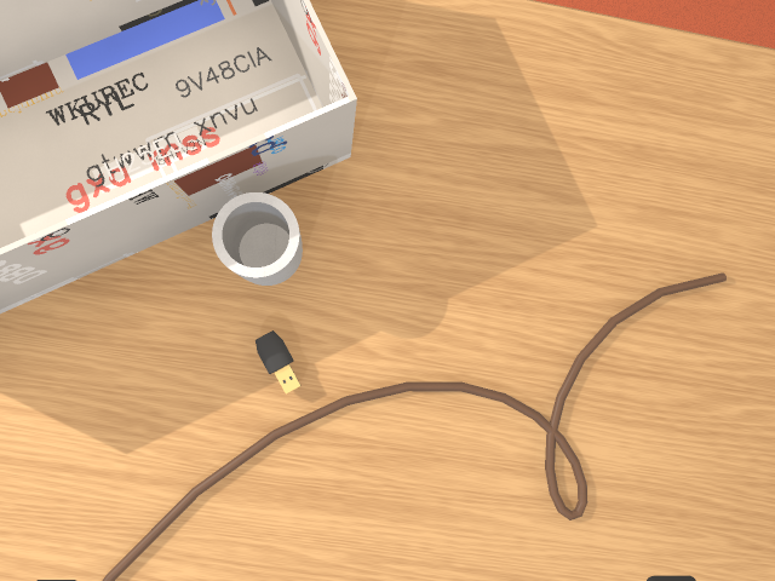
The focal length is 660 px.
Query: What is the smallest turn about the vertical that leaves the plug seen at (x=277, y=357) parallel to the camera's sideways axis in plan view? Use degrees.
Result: 61
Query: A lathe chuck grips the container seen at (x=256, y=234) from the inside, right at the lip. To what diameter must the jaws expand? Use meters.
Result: 0.028
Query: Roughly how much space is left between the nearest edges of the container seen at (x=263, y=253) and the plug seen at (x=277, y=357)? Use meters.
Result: 0.022
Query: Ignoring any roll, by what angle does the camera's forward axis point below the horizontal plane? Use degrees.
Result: 83
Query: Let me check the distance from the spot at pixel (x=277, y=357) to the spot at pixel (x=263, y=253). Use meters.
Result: 0.053
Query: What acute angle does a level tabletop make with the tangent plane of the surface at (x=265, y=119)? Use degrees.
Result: 0
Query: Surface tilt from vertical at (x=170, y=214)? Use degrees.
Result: 0
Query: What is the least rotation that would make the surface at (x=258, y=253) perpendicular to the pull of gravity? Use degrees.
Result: 0
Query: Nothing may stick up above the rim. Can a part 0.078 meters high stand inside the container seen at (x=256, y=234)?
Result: nope
